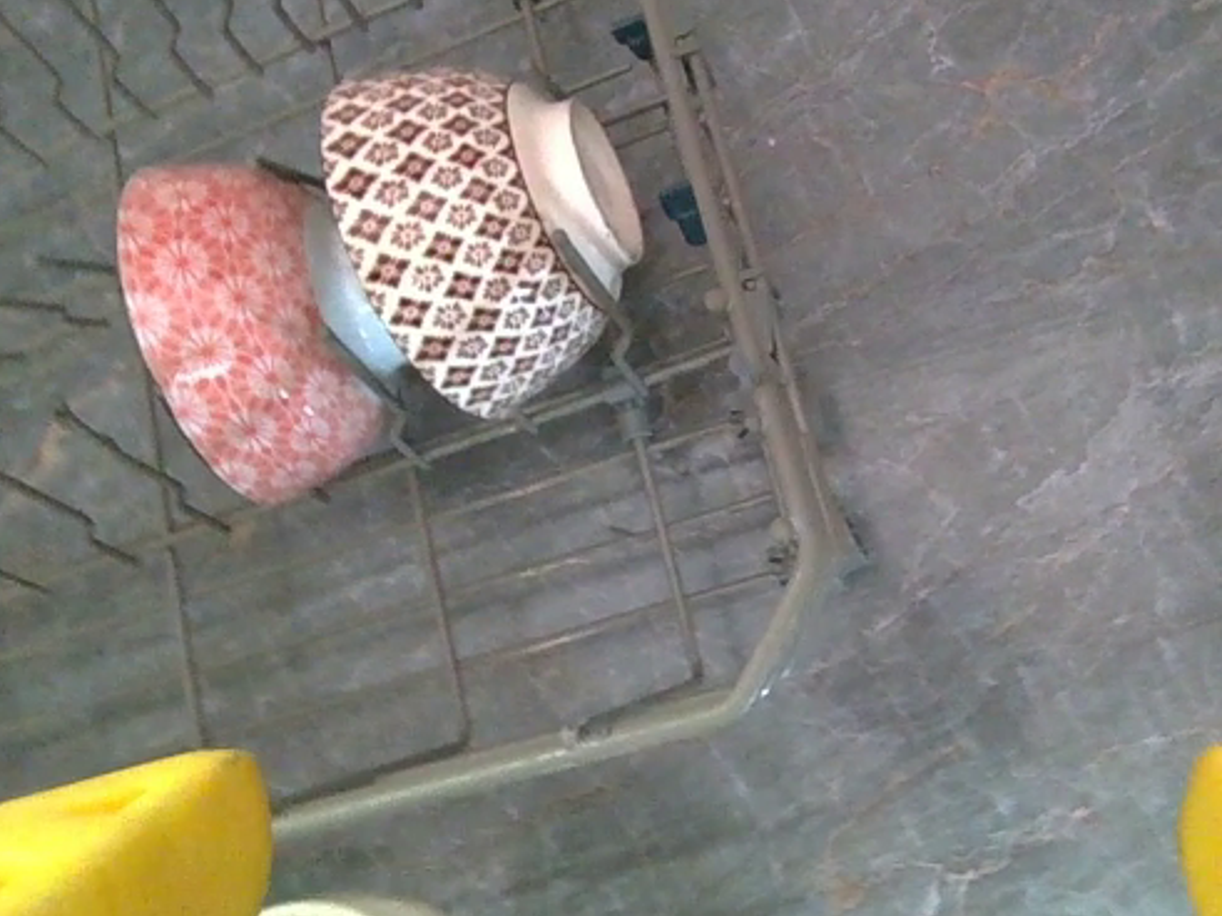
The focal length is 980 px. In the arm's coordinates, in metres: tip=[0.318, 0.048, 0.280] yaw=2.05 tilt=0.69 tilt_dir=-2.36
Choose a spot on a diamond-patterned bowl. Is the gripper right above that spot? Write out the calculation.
Diamond-patterned bowl: pixel (464, 242)
Spot straight below the gripper: (900, 670)
Offset right in the picture ≈ -0.105 m
Offset up in the picture ≈ 0.119 m
Picture right, in the arm's axes = (cos(yaw), sin(yaw)) = (cos(2.05), sin(2.05)) = (-0.461, 0.887)
Picture up, in the arm's axes = (-sin(yaw), cos(yaw)) = (-0.887, -0.461)
Move = offset right * picture right + offset up * picture up = -0.105 * (-0.461, 0.887) + 0.119 * (-0.887, -0.461) = (-0.057, -0.148) m
Goal = tip + move = (0.318, 0.048) + (-0.057, -0.148) = (0.261, -0.100) m
Distance to move = sqrt((-0.057)^2 + (-0.148)^2) = 0.159 m
Lined up (within 0.02 m)? 0.159 >= 0.02, so no
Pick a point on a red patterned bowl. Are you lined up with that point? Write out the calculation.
Red patterned bowl: pixel (240, 327)
Spot straight below the gripper: (900, 670)
Offset right in the picture ≈ -0.175 m
Offset up in the picture ≈ 0.100 m
Picture right, in the arm's axes = (cos(yaw), sin(yaw)) = (cos(2.05), sin(2.05)) = (-0.461, 0.887)
Picture up, in the arm's axes = (-sin(yaw), cos(yaw)) = (-0.887, -0.461)
Move = offset right * picture right + offset up * picture up = -0.175 * (-0.461, 0.887) + 0.100 * (-0.887, -0.461) = (-0.008, -0.201) m
Goal = tip + move = (0.318, 0.048) + (-0.008, -0.201) = (0.310, -0.153) m
Distance to move = sqrt((-0.008)^2 + (-0.201)^2) = 0.201 m
Lined up (within 0.02 m)? 0.201 >= 0.02, so no
